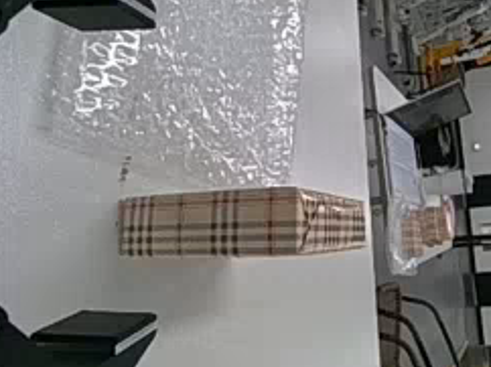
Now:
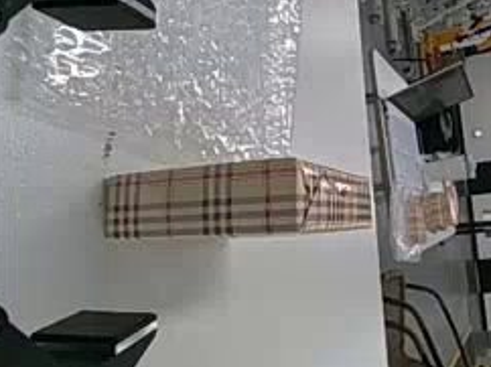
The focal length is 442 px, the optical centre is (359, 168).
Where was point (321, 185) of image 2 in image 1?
[319, 211]
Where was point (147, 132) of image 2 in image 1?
[159, 157]
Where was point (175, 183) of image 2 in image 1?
[186, 207]
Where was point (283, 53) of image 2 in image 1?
[285, 78]
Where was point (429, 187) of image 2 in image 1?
[426, 201]
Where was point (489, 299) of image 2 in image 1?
[486, 312]
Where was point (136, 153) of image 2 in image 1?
[150, 176]
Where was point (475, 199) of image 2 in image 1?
[473, 212]
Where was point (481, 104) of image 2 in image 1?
[481, 117]
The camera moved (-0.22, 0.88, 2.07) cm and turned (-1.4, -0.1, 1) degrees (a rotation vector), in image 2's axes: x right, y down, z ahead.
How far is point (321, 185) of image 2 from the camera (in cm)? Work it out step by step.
Match in image 1: (319, 211)
Lens distortion: small
Without the rotation = (319, 211) rotated by (1.4, 0.1, -1) degrees = (321, 201)
Parallax in y = 201 - 185 = 16 px
Pixels from centre = 201 - 168 = 33 px
Depth = (focal length × move down - pixels from centre × move ahead) / parallax = (442 × 0.88 - 33 × 2.07) / 16 = (388.96 - 68.31) / 16 = 320.65 / 16 = 20.0 cm
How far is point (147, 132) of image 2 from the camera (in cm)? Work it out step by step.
Match in image 1: (159, 157)
Lens distortion: small
Without the rotation = (159, 157) rotated by (1.4, 0.1, -1) degrees = (160, 150)
Parallax in y = 150 - 132 = 18 px
Pixels from centre = 150 - 168 = -18 px
Depth = (focal length × move down - pixels from centre × move ahead) / parallax = (442 × 0.88 - (-18) × 2.07) / 18 = (388.96 - (-37.26)) / 18 = 426.22 / 18 = 23.7 cm
